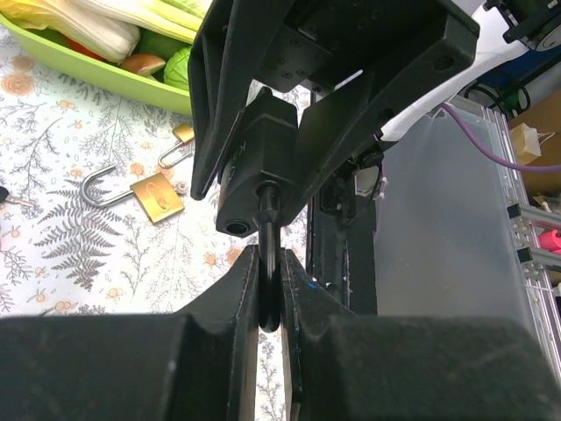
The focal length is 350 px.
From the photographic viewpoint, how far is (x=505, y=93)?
2399 millimetres

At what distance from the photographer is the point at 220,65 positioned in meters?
0.16

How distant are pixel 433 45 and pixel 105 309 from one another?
0.44 metres

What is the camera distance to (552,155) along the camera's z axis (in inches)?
74.59

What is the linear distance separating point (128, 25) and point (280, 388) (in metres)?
0.55

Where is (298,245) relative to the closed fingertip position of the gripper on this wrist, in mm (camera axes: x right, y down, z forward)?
(42, 33, 411)

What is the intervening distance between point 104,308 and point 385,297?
1.413 ft

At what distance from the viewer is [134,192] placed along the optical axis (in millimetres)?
484

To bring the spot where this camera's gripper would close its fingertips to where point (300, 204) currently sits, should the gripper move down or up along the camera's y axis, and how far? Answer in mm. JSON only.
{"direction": "up", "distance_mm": 23}

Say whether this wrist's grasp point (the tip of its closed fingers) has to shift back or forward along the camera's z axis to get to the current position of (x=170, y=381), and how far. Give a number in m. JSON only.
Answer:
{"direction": "back", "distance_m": 0.116}

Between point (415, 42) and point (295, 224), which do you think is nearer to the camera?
point (415, 42)

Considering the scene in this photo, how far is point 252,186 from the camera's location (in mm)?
144

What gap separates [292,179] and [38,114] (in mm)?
507

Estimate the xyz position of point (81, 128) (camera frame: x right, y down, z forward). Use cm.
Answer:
(-28.4, -12.6, 50.4)

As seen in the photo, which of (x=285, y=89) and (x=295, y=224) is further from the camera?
(x=295, y=224)

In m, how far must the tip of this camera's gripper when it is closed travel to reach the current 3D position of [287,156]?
0.04

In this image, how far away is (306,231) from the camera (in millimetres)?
576

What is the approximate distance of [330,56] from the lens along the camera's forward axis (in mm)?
170

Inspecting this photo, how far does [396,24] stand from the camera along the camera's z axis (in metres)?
0.14

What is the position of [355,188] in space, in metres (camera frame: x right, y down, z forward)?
(0.153, -0.048, 0.645)

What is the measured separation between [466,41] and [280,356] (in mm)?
445

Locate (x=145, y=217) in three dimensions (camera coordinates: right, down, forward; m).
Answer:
(-0.183, 0.005, 0.488)

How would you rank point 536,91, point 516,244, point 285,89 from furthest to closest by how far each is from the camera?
point 536,91
point 516,244
point 285,89

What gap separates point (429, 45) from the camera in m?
0.13

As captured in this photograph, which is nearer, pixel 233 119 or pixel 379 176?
pixel 233 119

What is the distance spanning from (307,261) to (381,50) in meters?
0.43

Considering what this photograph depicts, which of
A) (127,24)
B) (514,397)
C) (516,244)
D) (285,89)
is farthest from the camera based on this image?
(516,244)
